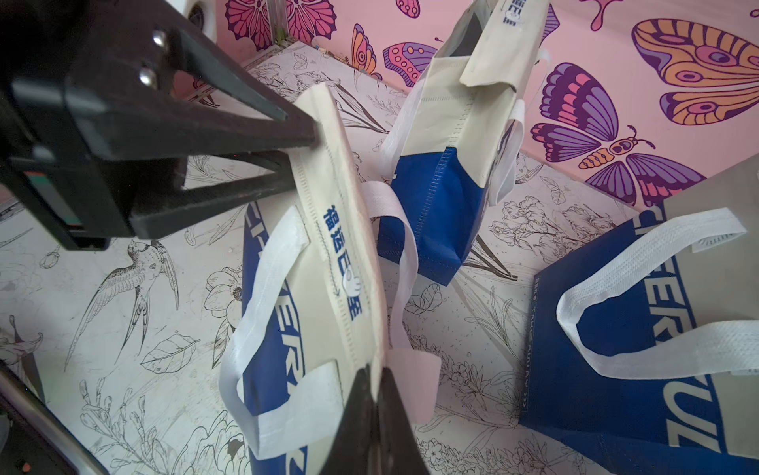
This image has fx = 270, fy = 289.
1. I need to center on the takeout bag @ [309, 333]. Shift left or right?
left
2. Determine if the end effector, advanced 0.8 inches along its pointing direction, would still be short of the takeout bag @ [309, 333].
Yes.
